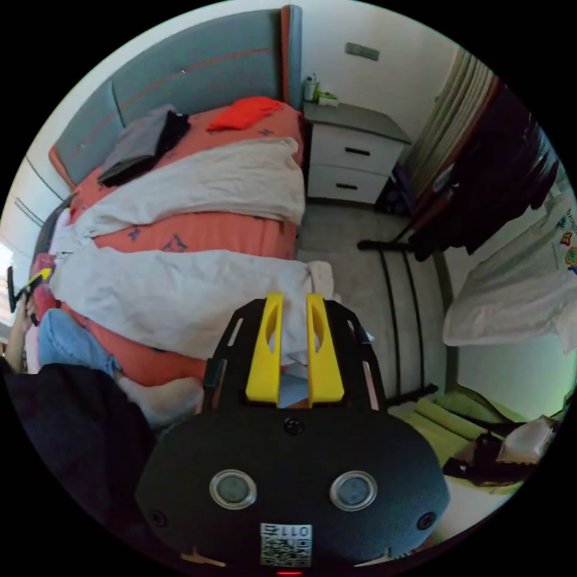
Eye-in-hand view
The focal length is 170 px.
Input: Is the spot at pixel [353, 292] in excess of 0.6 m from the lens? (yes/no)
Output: Yes.
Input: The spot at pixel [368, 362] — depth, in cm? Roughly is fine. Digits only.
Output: 7
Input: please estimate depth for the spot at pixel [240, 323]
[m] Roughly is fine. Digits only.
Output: 0.09
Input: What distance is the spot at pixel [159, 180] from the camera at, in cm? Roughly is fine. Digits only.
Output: 33
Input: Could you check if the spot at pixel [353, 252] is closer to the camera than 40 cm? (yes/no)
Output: No.
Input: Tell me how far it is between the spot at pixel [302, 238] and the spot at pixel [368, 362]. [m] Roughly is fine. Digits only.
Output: 0.93
